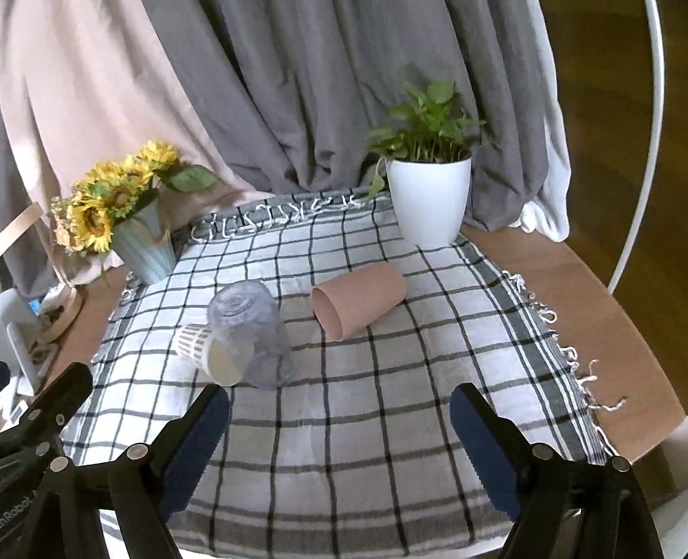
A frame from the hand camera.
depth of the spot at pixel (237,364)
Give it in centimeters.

About 32.0 cm

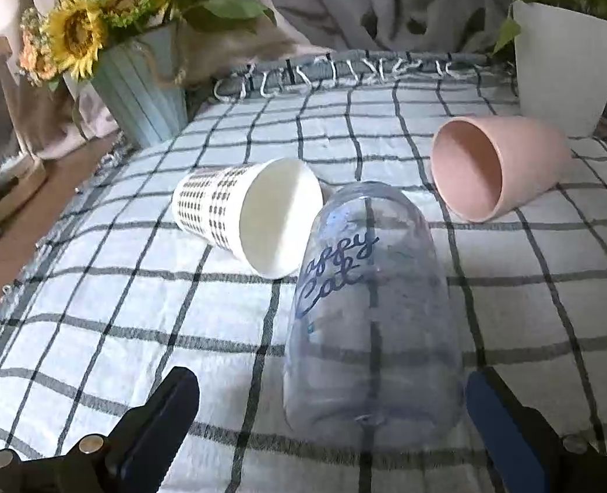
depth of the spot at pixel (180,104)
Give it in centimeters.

About 47.4 cm

